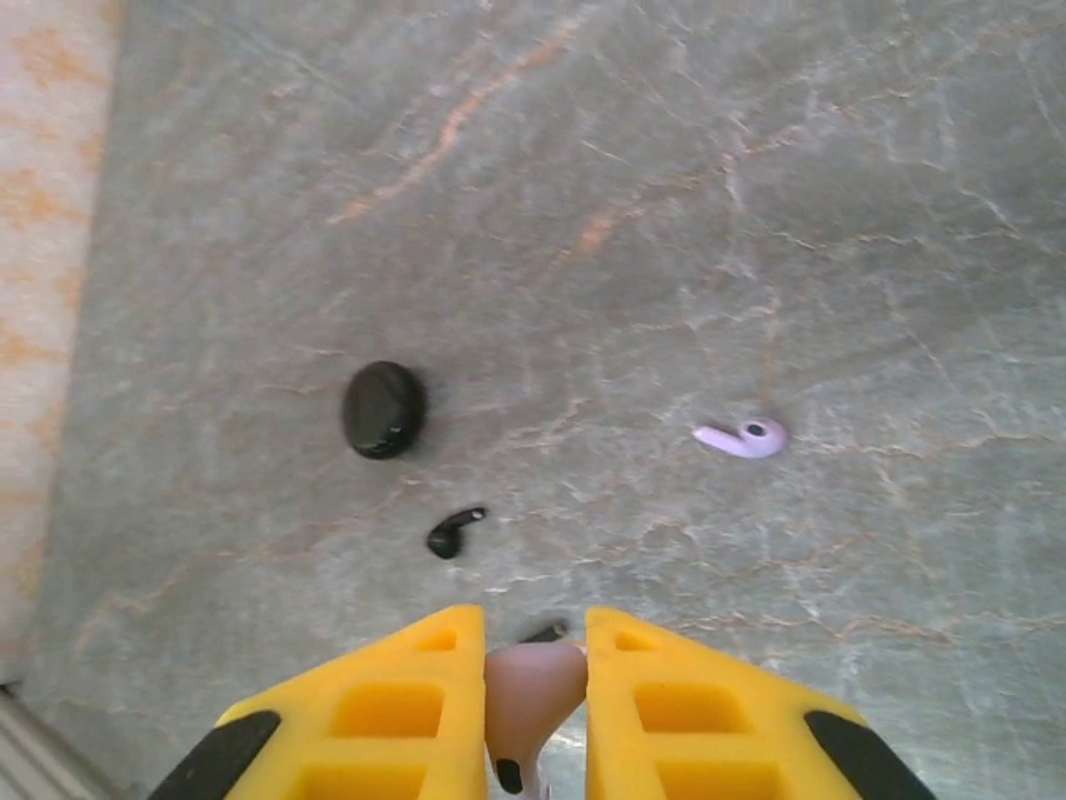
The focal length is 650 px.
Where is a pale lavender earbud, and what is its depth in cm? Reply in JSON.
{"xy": [760, 437], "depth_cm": 21.8}
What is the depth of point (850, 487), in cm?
21.2
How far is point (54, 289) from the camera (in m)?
0.642
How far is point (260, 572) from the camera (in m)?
0.387
